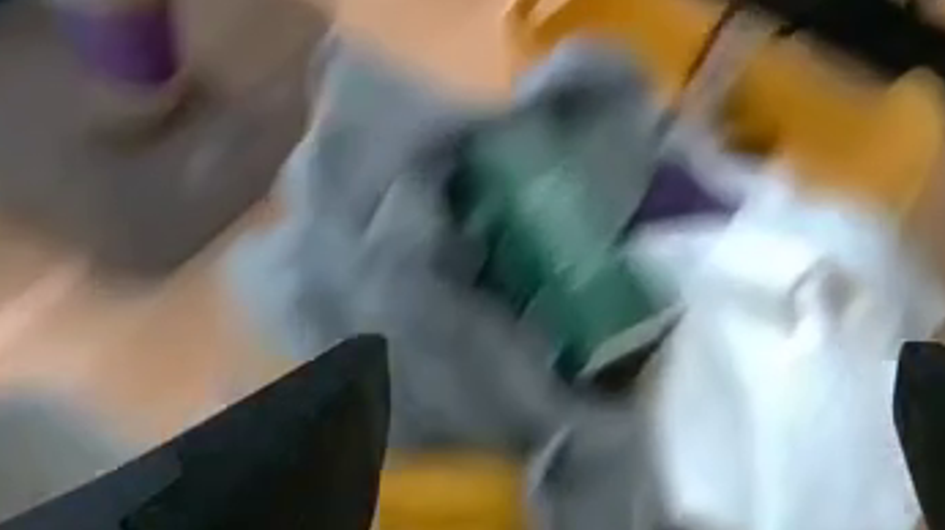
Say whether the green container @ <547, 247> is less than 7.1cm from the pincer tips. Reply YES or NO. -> NO.
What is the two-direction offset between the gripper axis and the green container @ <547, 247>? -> 0.9cm to the left and 3.6cm down.
